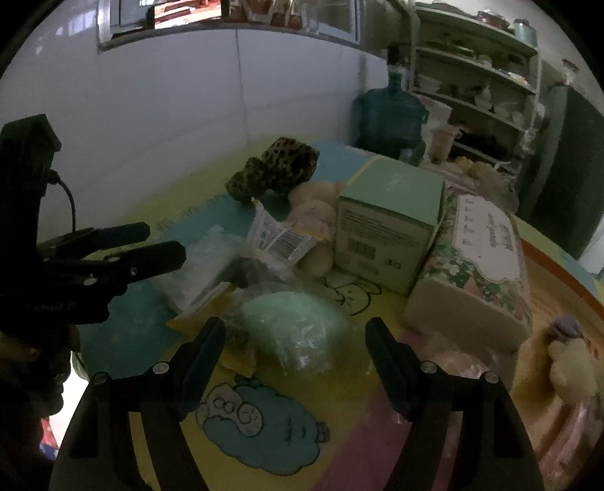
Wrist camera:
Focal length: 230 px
| nearest pick (the spot at pixel column 214, row 200, the spot at pixel column 350, row 216) | The spot at pixel column 350, row 216. |
| farther item, the spot at pixel column 101, row 204 vs the spot at pixel column 395, row 440 | The spot at pixel column 101, row 204. |
| camera-to-spot at pixel column 106, row 199 distance | 250 mm. |
| distance the spot at pixel column 202, row 261 to the spot at pixel column 196, row 355 | 91 mm. |
| the spot at pixel column 196, row 355 depth estimate | 79 mm. |
| the spot at pixel column 202, row 261 distance to camera | 158 mm. |
| spatial distance the spot at pixel column 350, row 216 to the spot at pixel column 101, row 204 | 340 mm. |
| straight-line distance the spot at pixel column 395, row 440 to the spot at pixel column 106, row 199 | 417 mm. |
